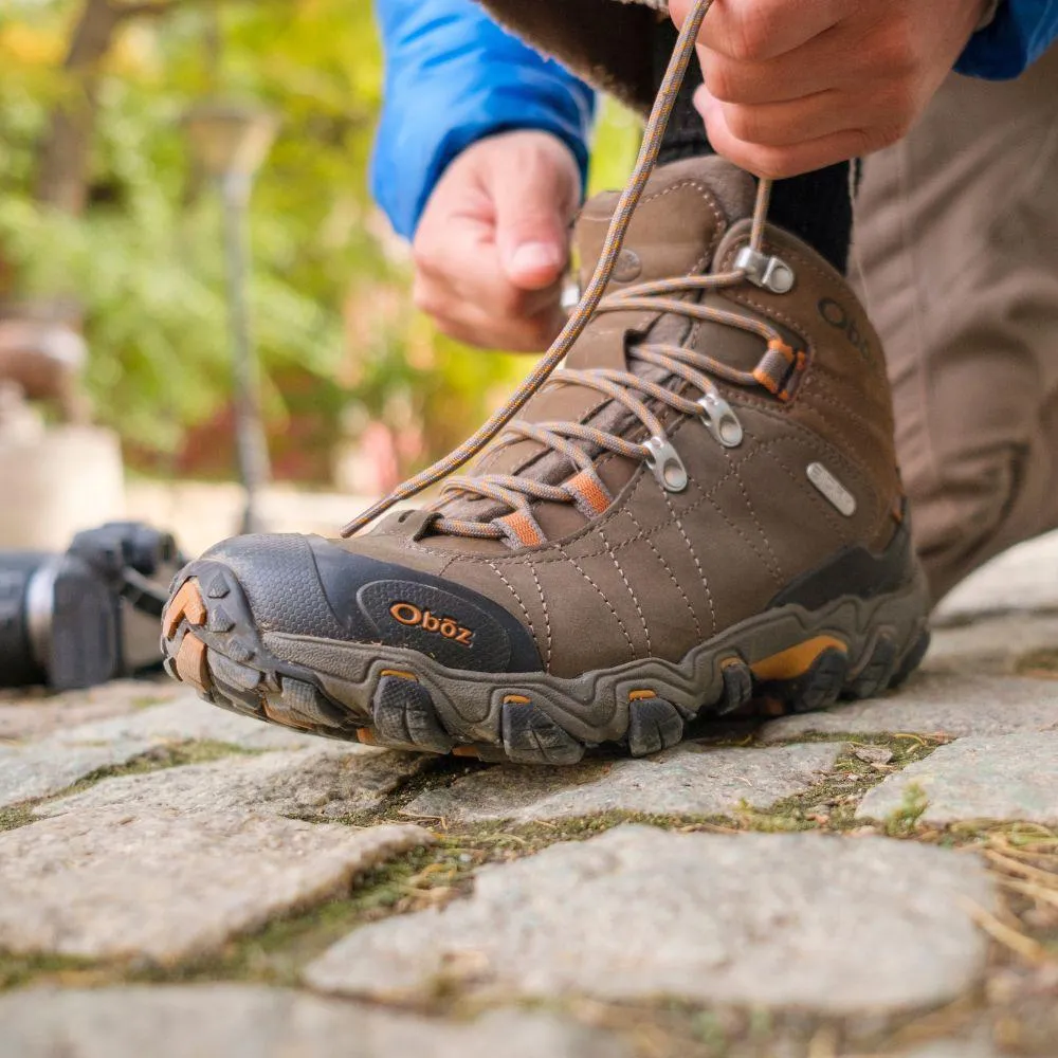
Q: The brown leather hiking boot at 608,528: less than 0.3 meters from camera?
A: No.
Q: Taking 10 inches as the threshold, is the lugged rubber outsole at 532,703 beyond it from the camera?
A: Yes.
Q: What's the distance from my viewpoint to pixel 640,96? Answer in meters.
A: About 0.813 meters.
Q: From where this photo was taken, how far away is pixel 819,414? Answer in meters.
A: About 0.720 meters.
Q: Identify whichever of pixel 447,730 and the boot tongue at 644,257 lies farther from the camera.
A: The boot tongue at 644,257.
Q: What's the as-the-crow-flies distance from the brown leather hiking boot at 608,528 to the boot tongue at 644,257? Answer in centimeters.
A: About 12.1 centimeters.
